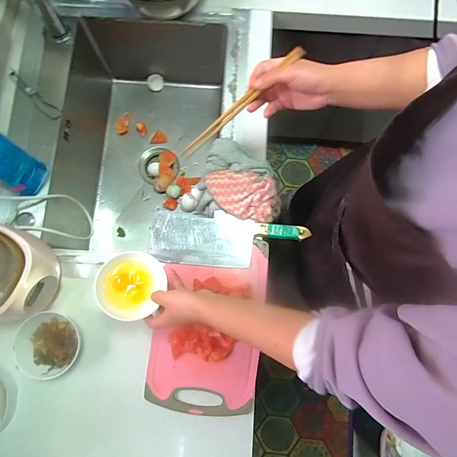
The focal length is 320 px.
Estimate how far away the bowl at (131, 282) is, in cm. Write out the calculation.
Endpoints: (94, 286), (167, 286)
Physical size ≈ 12.3 cm
Apparent size = 167 - 94 = 73 px
Depth = focal length · physical size / apparent size = 320 · 12.3 / 73 = 53.9 cm
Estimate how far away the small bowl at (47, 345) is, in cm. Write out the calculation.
Endpoints: (46, 311), (46, 380)
Physical size ≈ 12.8 cm
Apparent size = 380 - 311 = 69 px
Depth = focal length · physical size / apparent size = 320 · 12.8 / 69 = 59.4 cm
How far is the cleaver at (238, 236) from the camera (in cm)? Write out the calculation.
Endpoints: (152, 223), (309, 237)
Physical size ≈ 31.7 cm
Apparent size = √((309 - 152)² + (237 - 223)²) = 158 px
Depth = focal length · physical size / apparent size = 320 · 31.7 / 158 = 64.2 cm
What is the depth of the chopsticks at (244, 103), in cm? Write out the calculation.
Endpoints: (181, 157), (303, 48)
Physical size ≈ 25.2 cm
Apparent size = √((303 - 181)² + (157 - 48)²) = 164 px
Depth = focal length · physical size / apparent size = 320 · 25.2 / 164 = 49.2 cm
